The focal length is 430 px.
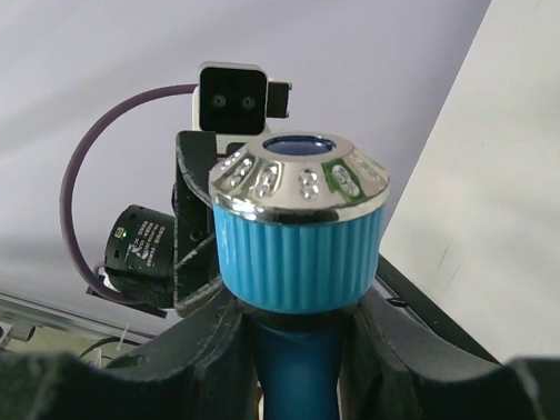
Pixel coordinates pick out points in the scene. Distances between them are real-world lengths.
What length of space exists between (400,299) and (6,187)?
679mm

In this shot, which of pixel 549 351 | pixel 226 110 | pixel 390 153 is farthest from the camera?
pixel 390 153

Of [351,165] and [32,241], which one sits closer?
[351,165]

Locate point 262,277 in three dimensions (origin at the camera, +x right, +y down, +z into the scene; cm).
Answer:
(-0.3, 1.4, 8.8)

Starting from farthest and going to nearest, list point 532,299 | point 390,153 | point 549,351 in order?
point 390,153
point 532,299
point 549,351

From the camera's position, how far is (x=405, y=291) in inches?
24.73

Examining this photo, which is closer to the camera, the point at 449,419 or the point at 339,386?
the point at 449,419

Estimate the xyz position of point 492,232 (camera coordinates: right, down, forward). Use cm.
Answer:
(24.8, 2.6, 48.9)

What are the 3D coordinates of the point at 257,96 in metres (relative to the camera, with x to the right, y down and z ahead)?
(-0.014, -0.072, 0.277)

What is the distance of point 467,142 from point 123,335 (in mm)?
665

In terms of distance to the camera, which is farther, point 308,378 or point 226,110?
point 226,110

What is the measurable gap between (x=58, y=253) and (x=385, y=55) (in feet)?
2.277

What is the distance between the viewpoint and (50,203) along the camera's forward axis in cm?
77.3

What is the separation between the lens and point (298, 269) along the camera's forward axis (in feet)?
0.279

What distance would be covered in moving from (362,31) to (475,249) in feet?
1.549

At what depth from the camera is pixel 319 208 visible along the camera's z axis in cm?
7.9

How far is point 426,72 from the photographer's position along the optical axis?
819 mm

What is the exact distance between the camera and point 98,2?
0.726 m

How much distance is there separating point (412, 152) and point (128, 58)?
1.785ft

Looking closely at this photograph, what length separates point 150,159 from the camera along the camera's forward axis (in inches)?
30.74

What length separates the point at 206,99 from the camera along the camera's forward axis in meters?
0.270

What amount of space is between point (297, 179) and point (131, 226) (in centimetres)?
25.0

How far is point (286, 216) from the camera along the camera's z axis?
80 mm
